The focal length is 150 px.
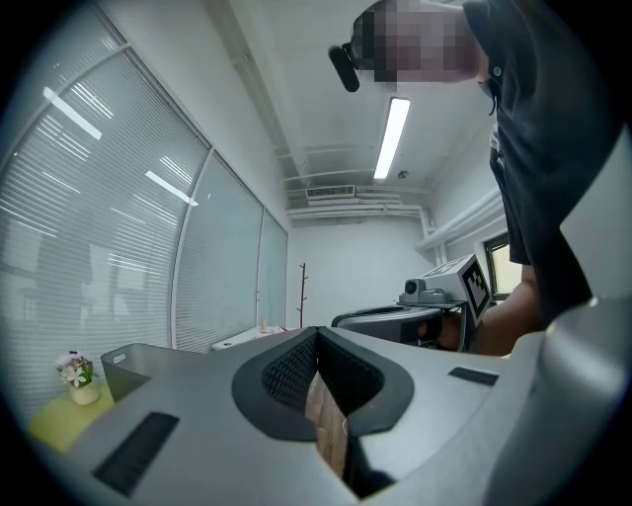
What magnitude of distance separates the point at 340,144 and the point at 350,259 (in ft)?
6.761

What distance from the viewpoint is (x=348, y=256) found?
2912 mm

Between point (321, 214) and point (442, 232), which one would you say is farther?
point (321, 214)

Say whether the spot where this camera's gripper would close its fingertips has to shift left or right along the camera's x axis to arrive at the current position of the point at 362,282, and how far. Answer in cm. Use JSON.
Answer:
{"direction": "right", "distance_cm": 87.4}

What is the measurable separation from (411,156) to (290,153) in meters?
2.081

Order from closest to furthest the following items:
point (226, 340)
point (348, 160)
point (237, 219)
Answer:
point (226, 340) → point (237, 219) → point (348, 160)

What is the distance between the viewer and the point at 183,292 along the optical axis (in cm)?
78.6

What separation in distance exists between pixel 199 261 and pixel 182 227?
28.2 centimetres

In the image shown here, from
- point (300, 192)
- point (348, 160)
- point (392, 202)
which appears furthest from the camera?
point (300, 192)

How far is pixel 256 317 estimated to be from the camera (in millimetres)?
1657

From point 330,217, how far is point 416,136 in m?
2.201

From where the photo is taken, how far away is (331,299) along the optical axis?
8.809ft

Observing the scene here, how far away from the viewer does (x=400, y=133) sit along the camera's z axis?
1.293 metres

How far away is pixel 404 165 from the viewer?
2.281 metres

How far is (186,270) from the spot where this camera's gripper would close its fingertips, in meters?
1.149

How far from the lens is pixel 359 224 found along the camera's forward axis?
3097 mm

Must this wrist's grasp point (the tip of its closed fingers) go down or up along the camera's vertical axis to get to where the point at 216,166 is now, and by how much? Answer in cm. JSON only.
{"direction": "up", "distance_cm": 84.2}

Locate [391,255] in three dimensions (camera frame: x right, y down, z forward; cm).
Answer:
(152.3, 2.6, 284.9)

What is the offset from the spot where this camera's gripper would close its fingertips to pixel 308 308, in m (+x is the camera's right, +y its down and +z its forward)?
(-0.153, 0.953, 2.542)

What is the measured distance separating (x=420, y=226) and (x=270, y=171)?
327.8cm

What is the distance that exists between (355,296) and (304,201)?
2235 millimetres

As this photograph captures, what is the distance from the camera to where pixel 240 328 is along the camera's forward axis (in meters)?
1.349

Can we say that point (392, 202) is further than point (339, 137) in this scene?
Yes

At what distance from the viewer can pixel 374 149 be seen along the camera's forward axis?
2.121m

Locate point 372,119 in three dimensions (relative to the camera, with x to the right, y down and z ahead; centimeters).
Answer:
(79.6, -191.5, 161.4)

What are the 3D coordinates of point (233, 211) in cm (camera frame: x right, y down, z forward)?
(-83.5, -42.6, 136.6)

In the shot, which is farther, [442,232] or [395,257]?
[395,257]
